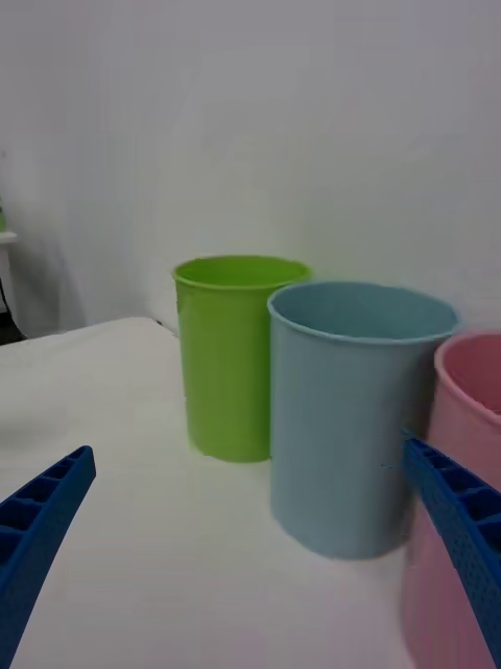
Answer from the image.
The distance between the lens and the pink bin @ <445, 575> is 25 centimetres.
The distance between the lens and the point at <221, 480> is 47 centimetres.
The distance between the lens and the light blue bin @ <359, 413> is 32 centimetres.
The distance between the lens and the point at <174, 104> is 67 centimetres.
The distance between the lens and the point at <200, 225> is 69 centimetres.
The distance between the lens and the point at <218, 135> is 60 centimetres.
